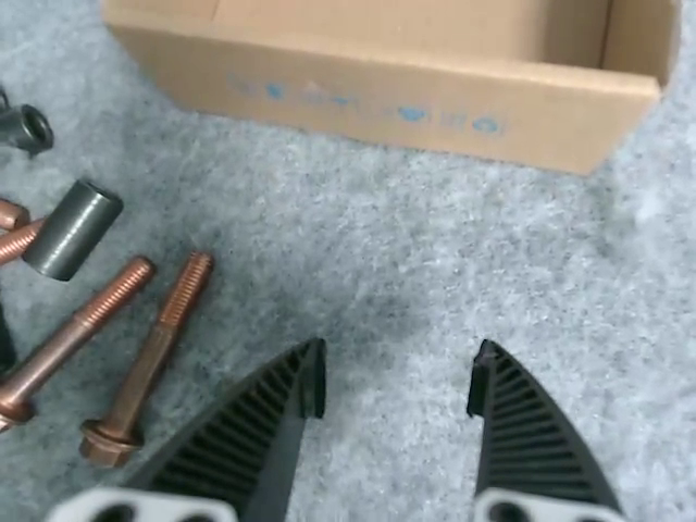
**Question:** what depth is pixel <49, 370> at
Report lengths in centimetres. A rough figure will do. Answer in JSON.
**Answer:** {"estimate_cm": 17}

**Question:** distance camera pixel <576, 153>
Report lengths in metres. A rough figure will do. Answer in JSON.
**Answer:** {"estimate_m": 0.15}

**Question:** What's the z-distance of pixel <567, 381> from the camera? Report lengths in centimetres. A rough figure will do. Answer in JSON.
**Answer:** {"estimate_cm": 15}

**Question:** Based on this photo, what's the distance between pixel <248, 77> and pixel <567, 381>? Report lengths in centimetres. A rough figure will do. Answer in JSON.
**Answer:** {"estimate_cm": 14}

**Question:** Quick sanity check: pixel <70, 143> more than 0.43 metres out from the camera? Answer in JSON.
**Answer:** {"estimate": false}

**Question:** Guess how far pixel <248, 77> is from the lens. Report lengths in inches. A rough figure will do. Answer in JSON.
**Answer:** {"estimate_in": 6}

